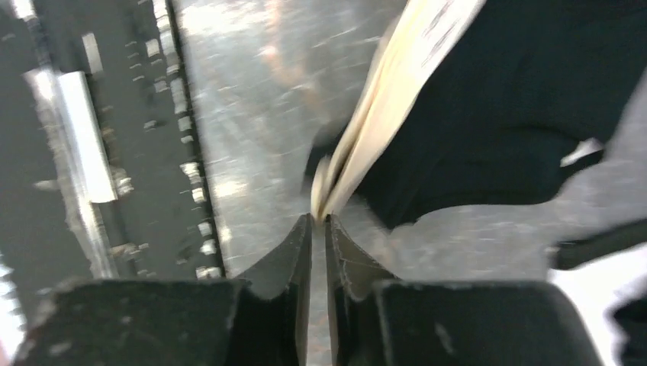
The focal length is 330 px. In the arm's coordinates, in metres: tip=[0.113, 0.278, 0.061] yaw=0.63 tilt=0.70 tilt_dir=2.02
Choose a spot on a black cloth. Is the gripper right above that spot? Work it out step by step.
Black cloth: pixel (519, 114)
Where the gripper would land: (306, 194)
Gap right in the image ≈ 0.132 m
Gap up in the image ≈ 0.047 m
Image right, in the arm's axes = (cos(yaw), sin(yaw)) = (cos(0.63), sin(0.63)) = (0.808, 0.589)
Image up, in the arm's axes = (-sin(yaw), cos(yaw)) = (-0.589, 0.808)
Move = gap right · image right + gap up · image up = 0.132 · (0.808, 0.589) + 0.047 · (-0.589, 0.808) = (0.079, 0.116) m
Target = tip + move = (0.113, 0.278) + (0.079, 0.116) = (0.192, 0.394) m
Length of the move = √(0.079² + 0.116²) = 0.140 m
Lined up (within 0.02 m)? 0.140 ≥ 0.02, so no
